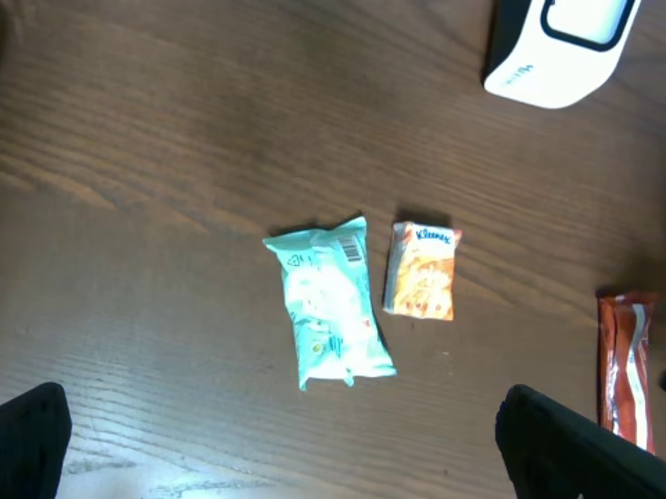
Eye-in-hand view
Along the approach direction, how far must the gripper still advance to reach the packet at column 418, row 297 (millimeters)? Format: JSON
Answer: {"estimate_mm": 226}
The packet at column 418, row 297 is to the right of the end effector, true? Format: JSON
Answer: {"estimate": true}
